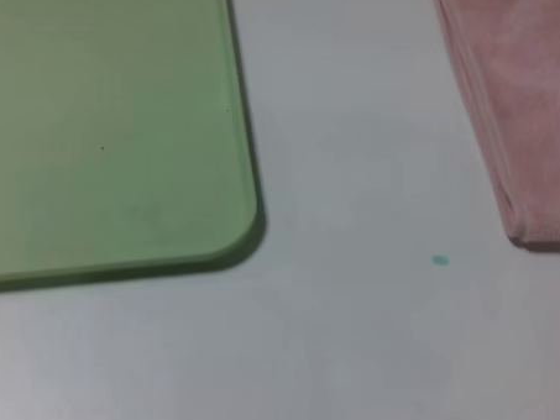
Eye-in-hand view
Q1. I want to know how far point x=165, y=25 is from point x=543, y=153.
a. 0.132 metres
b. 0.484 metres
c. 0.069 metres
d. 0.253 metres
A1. d.

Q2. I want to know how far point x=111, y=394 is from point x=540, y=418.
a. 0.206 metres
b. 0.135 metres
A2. a.

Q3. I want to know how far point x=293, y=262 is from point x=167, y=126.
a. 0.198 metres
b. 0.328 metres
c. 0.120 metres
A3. c.

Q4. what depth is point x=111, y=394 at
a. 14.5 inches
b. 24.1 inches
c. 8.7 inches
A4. a.

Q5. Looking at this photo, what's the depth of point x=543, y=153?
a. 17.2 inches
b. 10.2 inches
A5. a.

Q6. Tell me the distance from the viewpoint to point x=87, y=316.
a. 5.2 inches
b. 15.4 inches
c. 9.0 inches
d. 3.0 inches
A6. b.

